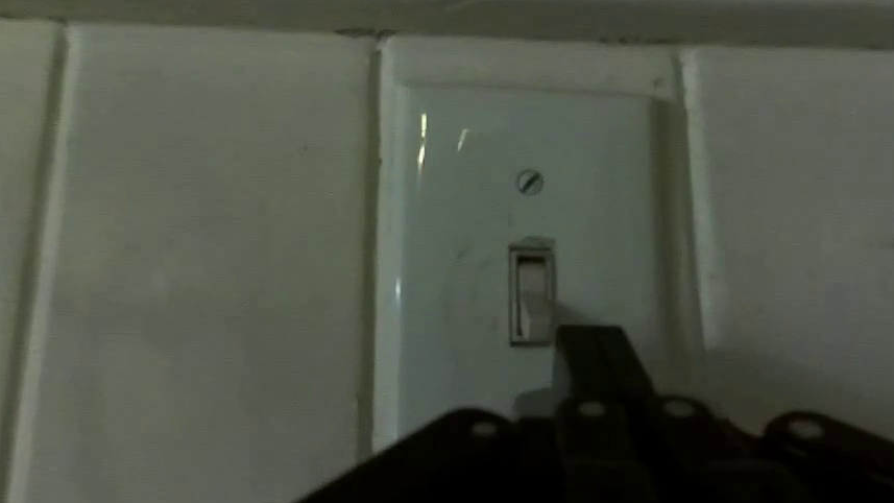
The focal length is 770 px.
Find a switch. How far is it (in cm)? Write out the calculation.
Pixel: (535, 306)
Edges: (531, 238), (534, 346)
Size in the image = sqrt((534 - 531)**2 + (346 - 238)**2) = 108 px
Real size ~ 2.7 cm
Distance = focal length * real size / size in the image = 770 * 2.7 / 108 = 19.2 cm
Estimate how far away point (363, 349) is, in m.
0.188
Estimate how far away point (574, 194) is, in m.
0.197
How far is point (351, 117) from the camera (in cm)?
20.1
